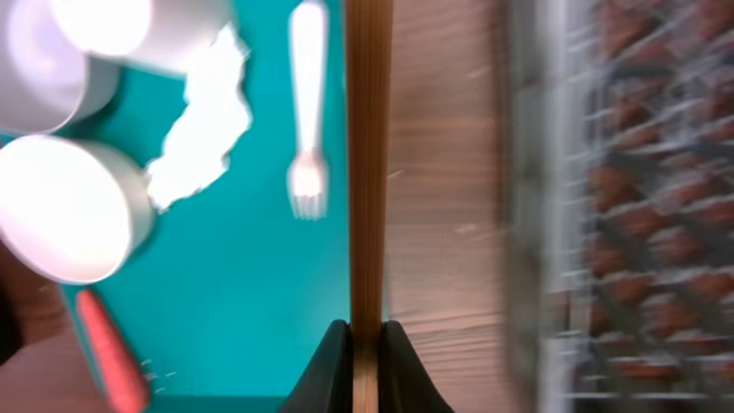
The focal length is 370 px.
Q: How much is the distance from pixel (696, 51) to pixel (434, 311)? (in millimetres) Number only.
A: 257
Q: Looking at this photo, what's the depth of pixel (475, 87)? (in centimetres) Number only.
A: 26.2
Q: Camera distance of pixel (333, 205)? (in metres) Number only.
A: 0.299
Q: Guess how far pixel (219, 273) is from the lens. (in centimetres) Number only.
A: 33.4
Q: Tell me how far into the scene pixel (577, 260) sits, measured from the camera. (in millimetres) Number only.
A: 285
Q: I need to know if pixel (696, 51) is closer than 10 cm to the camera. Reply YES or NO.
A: NO
